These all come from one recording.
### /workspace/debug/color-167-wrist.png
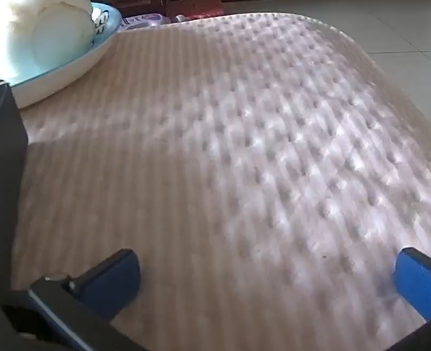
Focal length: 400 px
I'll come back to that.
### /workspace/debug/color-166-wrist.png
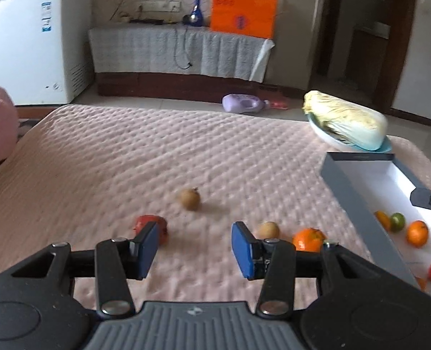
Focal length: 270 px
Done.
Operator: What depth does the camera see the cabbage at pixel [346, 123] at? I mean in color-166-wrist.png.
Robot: About 50.2 cm from the camera.
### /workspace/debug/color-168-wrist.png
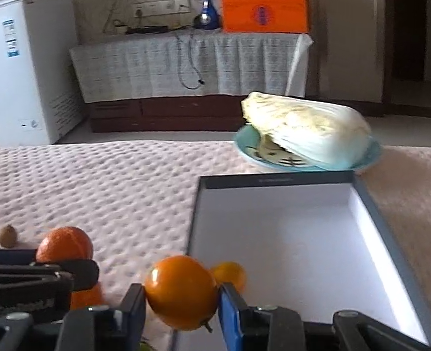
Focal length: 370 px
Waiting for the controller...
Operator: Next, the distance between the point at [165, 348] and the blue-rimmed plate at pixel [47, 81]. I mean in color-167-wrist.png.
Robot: Straight line: 19.9 cm.
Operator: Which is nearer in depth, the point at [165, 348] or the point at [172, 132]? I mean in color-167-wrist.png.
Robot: The point at [165, 348] is the nearer one.
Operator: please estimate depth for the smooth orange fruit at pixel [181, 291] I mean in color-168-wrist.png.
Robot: I'd estimate 13.0 cm.
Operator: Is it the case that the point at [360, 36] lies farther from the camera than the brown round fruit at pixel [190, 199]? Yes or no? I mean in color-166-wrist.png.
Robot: Yes
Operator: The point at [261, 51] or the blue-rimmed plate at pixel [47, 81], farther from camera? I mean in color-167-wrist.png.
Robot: The point at [261, 51] is more distant.
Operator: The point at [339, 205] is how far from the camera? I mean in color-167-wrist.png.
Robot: Looks like 18.4 cm.
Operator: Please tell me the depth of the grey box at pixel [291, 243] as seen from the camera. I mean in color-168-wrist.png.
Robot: It's about 35.4 cm away.
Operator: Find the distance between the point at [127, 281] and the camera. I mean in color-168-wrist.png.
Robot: Roughly 32.1 cm from the viewpoint.
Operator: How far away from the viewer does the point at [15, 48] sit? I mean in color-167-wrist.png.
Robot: I'd estimate 24.5 cm.
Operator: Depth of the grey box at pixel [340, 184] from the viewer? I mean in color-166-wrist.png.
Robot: That's 36.6 cm.
